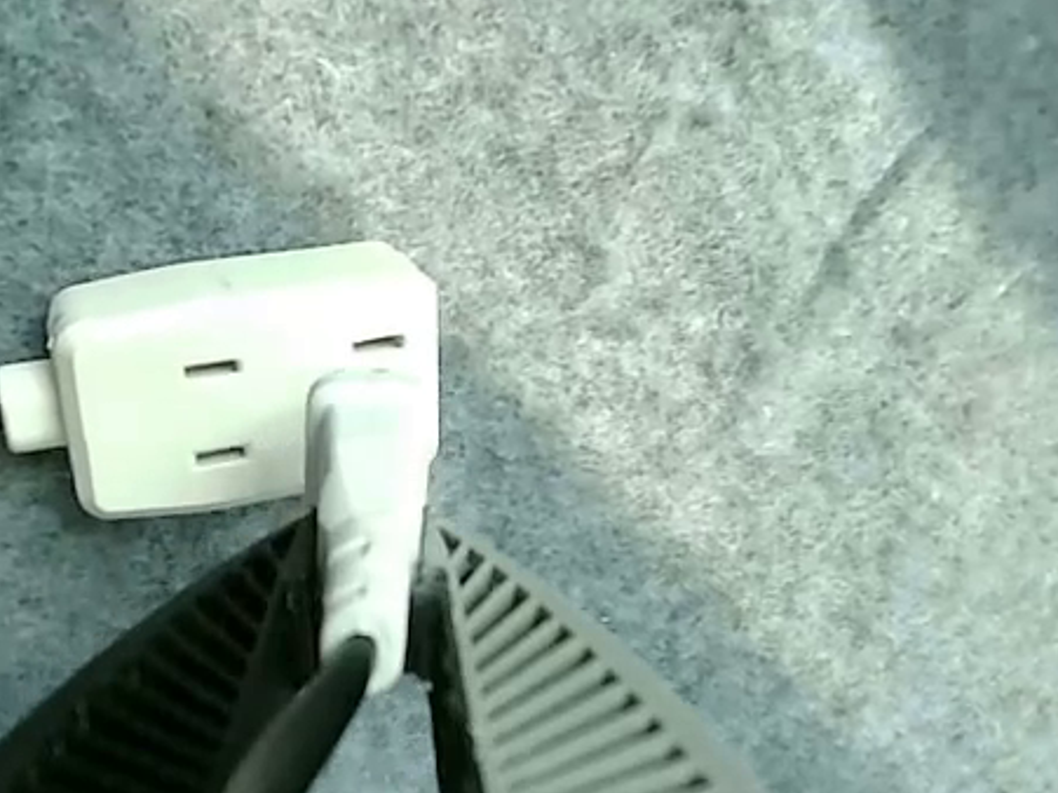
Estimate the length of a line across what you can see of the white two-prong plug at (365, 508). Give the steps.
True span ≈ 3.2 cm
Edges: (360, 634), (372, 369)
Apparent span = √((372 - 360)² + (634 - 369)²) = 265 px
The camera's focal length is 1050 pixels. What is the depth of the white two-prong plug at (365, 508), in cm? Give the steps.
Depth = focal length · true span / apparent span = 1050 · 3.2 / 265 = 12.7 cm
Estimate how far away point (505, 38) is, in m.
0.150
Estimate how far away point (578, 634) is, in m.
0.106
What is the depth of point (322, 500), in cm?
12.4
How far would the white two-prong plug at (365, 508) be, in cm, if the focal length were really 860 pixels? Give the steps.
Depth = focal length · true span / apparent span = 860 · 3.2 / 265 = 10.4 cm
